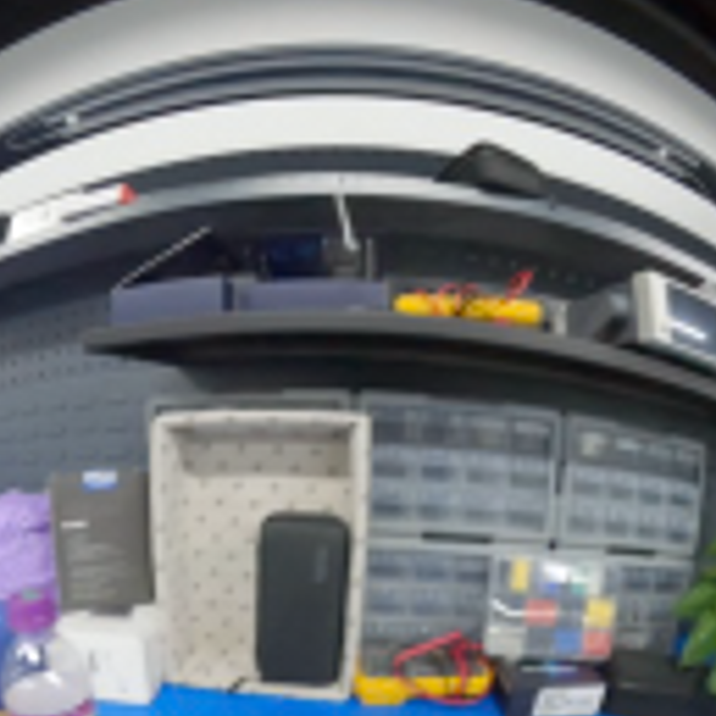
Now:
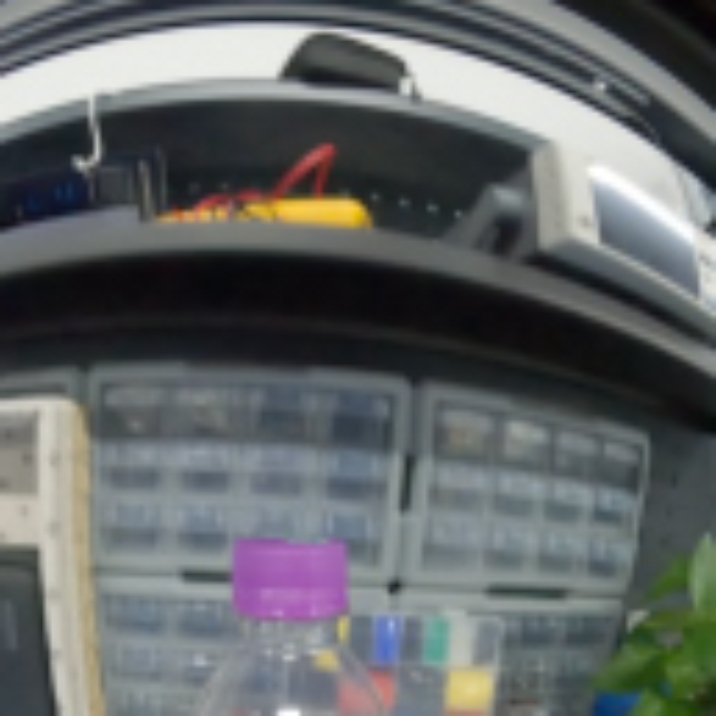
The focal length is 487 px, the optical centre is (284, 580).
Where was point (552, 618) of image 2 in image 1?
[646, 571]
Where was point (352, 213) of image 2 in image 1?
[531, 313]
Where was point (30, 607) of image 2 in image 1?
[339, 552]
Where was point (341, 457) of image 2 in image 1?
[520, 461]
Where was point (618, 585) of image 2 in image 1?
[687, 549]
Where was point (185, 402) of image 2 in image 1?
[426, 421]
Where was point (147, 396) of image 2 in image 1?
[400, 415]
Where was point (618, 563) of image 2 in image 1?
[687, 533]
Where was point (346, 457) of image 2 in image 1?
[523, 461]
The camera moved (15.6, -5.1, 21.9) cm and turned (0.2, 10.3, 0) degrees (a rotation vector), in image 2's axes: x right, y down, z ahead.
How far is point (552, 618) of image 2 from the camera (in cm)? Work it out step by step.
Same point in image 1: (646, 571)
Lens distortion: too large to triangulate
Estimated depth ≈ 44.9 cm
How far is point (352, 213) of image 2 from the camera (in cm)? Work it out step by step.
Same point in image 1: (531, 313)
Lens distortion: too large to triangulate
Estimated depth ≈ 25.9 cm
